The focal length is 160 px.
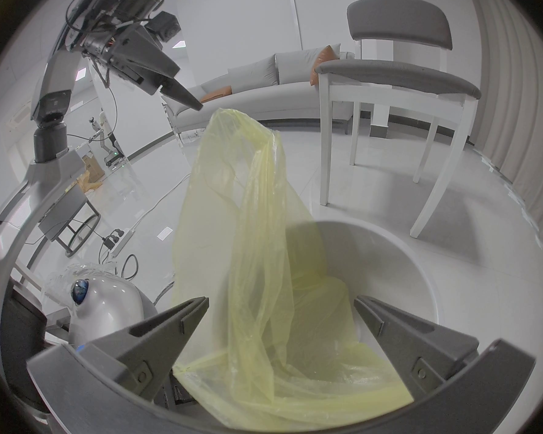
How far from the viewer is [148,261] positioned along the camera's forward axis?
52.2cm

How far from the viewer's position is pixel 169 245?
0.567 metres

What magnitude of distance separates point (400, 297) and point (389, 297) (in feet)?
0.072

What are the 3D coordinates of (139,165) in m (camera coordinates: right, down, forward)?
(-1.866, -0.733, 1.781)

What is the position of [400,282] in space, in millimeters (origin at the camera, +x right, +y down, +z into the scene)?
(156, 79, 147)

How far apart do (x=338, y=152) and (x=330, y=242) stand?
857 millimetres

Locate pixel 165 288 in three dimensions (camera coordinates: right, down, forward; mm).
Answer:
(-346, 226, 427)

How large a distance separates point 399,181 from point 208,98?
2.451m

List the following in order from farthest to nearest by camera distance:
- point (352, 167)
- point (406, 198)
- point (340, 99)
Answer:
point (352, 167), point (406, 198), point (340, 99)

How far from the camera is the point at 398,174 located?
62.0cm

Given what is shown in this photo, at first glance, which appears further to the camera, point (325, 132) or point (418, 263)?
point (325, 132)

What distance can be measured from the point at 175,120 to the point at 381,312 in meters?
2.802

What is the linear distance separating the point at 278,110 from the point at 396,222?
1.276 metres

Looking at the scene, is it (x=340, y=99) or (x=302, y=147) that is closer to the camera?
(x=340, y=99)

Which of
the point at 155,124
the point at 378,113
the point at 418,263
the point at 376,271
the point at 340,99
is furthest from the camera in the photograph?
the point at 155,124

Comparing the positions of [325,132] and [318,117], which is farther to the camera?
[318,117]

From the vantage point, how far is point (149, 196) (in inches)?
36.99

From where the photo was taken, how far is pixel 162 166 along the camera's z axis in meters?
1.372

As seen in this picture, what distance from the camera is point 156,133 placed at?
8.780 ft

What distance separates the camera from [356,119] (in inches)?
23.03

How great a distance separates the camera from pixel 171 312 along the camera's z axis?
0.064 m

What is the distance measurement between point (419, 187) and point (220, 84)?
2.550 metres

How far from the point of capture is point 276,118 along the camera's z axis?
1.288m
